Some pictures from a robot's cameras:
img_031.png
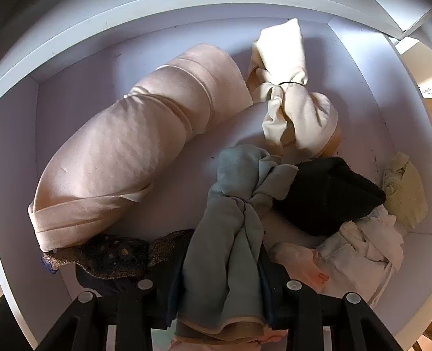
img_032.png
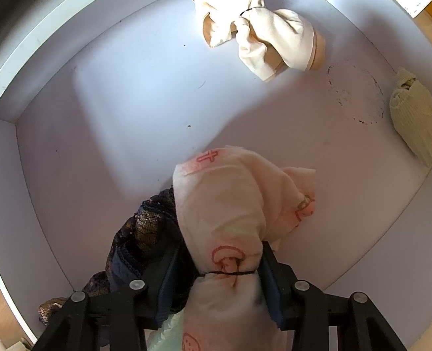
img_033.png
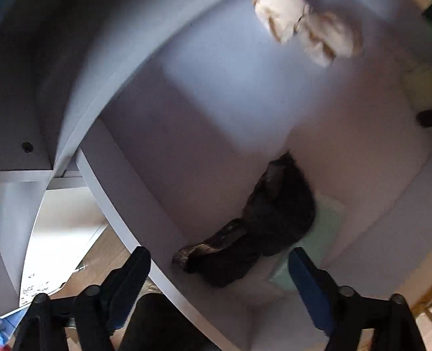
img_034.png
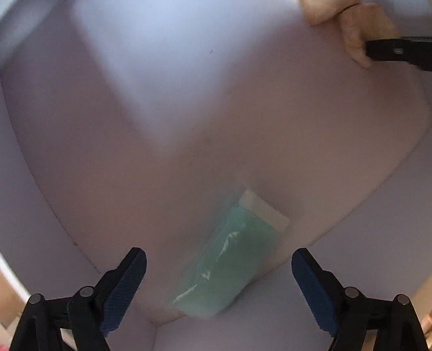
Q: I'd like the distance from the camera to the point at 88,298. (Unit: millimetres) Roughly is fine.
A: 58 millimetres
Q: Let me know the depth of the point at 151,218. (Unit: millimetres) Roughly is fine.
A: 149 millimetres
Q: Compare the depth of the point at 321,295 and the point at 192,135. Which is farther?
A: the point at 192,135
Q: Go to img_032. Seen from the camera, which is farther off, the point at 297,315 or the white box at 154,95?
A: the white box at 154,95
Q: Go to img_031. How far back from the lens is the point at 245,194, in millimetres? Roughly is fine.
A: 125 millimetres
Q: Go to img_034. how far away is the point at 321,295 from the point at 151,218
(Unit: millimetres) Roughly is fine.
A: 127 millimetres
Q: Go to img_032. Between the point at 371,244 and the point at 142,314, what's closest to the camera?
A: the point at 142,314
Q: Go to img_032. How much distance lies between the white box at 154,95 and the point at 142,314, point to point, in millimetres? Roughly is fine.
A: 156 millimetres
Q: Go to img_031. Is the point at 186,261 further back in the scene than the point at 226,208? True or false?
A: false
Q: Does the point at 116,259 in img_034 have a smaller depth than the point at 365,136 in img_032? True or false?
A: false
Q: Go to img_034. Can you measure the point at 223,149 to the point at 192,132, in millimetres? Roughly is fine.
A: 25 millimetres
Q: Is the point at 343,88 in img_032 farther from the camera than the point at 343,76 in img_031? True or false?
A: false
